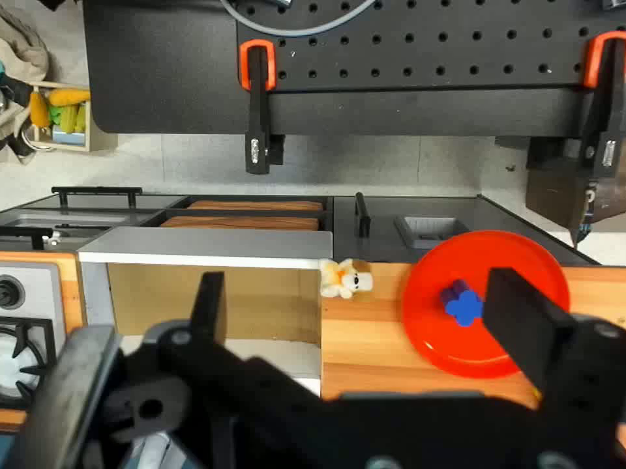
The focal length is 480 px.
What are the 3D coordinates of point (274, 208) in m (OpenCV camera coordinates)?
(-0.081, -0.054, 1.003)

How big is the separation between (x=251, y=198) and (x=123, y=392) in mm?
1026

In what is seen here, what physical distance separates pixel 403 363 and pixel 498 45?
395 mm

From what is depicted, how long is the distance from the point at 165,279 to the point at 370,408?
2.233 feet

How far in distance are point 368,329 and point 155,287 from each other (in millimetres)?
338

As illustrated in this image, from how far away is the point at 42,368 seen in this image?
64.9cm

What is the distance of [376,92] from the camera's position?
41.8 cm

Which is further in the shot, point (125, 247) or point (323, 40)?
point (125, 247)

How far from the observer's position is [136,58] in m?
0.427

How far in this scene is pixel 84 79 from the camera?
3.739ft

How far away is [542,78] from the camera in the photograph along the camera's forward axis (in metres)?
0.400

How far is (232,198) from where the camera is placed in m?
1.116

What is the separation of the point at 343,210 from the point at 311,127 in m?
0.533

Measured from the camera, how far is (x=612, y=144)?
0.371m

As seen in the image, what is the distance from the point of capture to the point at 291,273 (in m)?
0.712

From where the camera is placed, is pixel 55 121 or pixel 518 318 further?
pixel 55 121

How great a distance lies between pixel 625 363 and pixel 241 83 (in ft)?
1.235

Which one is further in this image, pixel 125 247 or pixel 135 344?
pixel 135 344

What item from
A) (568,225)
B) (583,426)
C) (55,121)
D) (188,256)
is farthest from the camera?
(55,121)

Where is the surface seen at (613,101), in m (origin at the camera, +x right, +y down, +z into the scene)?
(0.221, -0.099, 0.373)

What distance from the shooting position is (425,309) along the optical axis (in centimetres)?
58.0

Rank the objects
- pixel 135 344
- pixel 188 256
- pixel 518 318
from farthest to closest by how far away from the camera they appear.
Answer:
pixel 135 344
pixel 188 256
pixel 518 318

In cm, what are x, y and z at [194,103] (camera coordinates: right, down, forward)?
(-10.9, -12.0, 43.4)
